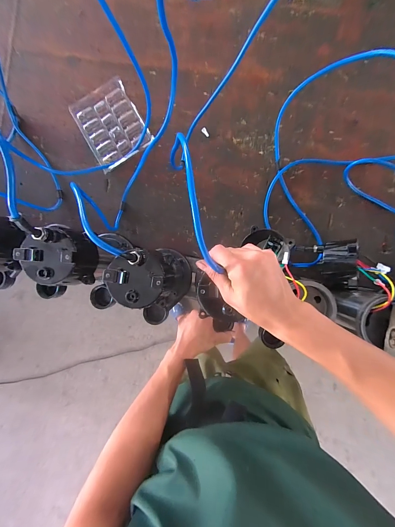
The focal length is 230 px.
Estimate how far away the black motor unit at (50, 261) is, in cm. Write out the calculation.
Edge pixels: (12, 258), (98, 258)
True span ≈ 13.0 cm
Span in pixels = 98 - 12 = 86 px
Distance from the camera = focal length × true span / span in pixels = 230 × 13.0 / 86 = 34.8 cm
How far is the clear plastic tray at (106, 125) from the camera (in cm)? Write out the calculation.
Edge pixels: (92, 91), (130, 157)
True span ≈ 18.1 cm
Span in pixels = √((130 - 92)² + (157 - 91)²) = 76 px
Distance from the camera = focal length × true span / span in pixels = 230 × 18.1 / 76 = 54.8 cm
